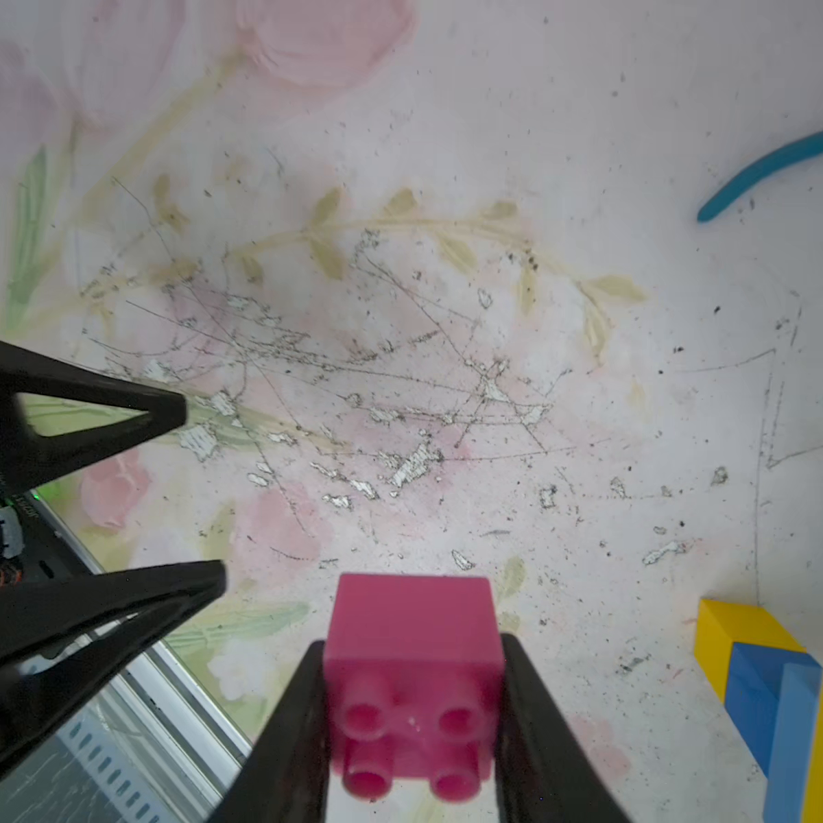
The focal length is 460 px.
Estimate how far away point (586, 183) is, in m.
0.243
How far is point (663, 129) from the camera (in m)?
0.233
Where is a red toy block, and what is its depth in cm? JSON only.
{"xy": [413, 647], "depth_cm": 8.0}
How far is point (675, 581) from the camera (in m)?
0.254
